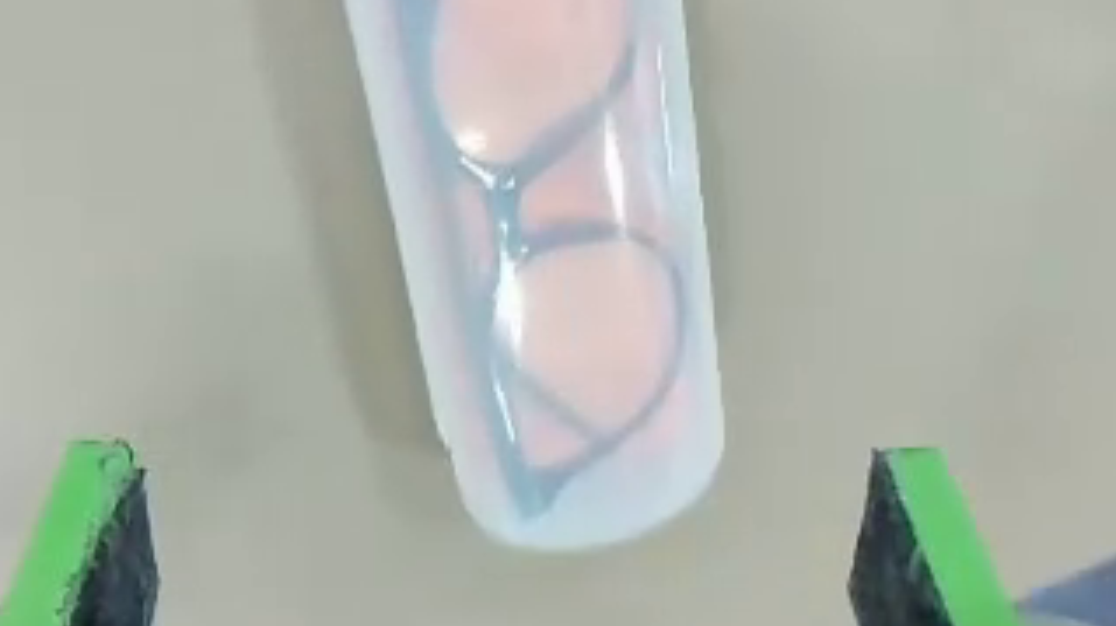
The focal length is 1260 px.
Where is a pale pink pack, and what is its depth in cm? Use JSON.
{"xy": [523, 159], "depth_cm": 26.8}
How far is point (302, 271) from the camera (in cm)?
26.8
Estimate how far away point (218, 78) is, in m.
0.248
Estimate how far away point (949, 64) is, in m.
0.281
